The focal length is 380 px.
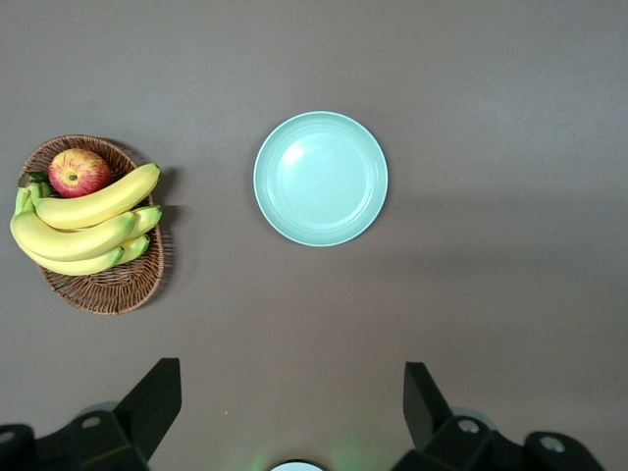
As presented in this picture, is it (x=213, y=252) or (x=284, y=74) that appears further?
(x=213, y=252)

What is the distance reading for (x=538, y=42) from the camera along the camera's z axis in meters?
0.539

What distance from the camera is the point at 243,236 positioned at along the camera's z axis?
607 mm

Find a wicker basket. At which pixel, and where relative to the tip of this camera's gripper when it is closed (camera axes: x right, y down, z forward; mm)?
[109,293], offset (-330, 26, 454)

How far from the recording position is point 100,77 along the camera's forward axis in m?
0.559

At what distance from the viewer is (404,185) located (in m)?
0.584

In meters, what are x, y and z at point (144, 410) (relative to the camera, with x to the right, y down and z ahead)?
(-0.054, 0.054, 0.119)

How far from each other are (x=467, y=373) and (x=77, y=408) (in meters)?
0.697

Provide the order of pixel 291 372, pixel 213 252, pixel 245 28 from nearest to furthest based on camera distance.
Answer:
1. pixel 245 28
2. pixel 213 252
3. pixel 291 372

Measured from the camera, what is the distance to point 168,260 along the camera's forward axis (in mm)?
619

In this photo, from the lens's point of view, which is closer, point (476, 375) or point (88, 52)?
point (88, 52)

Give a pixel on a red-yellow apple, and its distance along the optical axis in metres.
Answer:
[78,172], 0.521 metres

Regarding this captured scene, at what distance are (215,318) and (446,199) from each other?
423 mm

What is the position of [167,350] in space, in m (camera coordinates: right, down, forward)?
(-0.259, 0.192, 0.654)

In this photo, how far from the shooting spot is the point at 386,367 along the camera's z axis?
0.649 m

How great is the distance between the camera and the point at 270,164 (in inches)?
22.37

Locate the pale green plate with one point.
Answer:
(320, 178)

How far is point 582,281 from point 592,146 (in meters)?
0.212

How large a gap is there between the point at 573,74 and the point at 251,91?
46.9cm

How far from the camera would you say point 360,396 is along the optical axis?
0.662 meters
